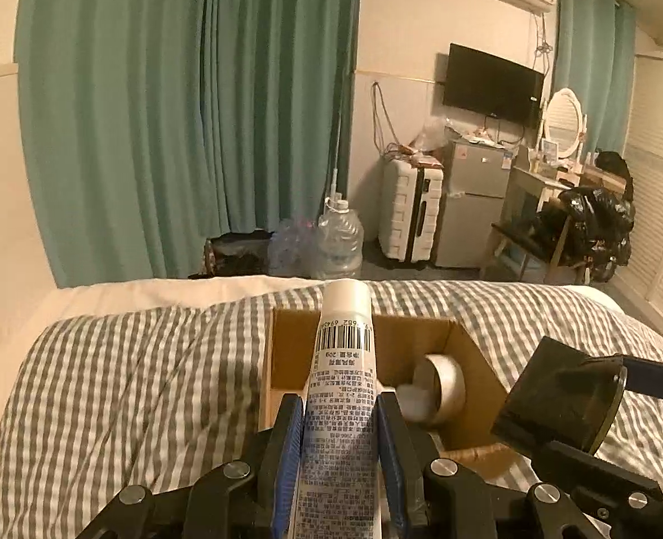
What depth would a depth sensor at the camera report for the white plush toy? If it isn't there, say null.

null

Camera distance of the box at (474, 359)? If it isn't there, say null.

32.4 centimeters

